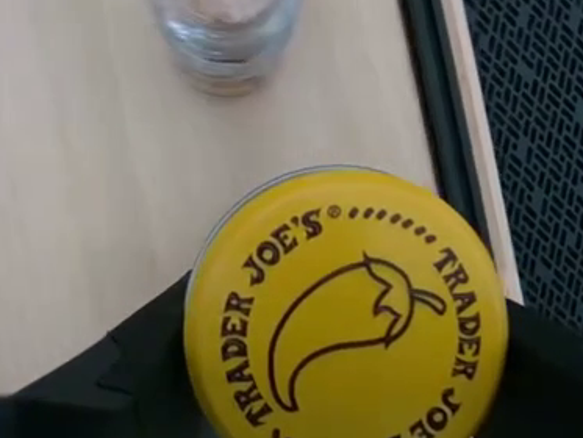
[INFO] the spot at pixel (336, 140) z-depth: 18.4 cm
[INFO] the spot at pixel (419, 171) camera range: 18.9 cm
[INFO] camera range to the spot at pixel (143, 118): 17.5 cm
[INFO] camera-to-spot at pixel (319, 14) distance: 18.1 cm
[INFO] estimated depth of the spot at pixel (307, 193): 7.3 cm
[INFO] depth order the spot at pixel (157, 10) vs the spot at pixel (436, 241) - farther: the spot at pixel (157, 10)
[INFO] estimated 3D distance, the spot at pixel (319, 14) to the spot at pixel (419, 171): 6.8 cm
